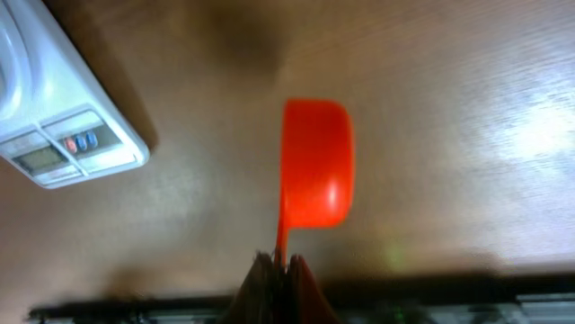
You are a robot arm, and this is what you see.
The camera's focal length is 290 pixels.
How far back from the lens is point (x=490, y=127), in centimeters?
Maybe 18.7 cm.
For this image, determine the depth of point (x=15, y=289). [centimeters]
The depth is 52.5 cm.
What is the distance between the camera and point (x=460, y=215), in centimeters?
22.9 cm from the camera.
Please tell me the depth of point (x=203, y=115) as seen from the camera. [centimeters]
The depth is 23.1 cm.
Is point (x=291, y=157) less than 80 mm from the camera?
No.
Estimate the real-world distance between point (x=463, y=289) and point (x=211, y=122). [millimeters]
Looks like 277 mm.
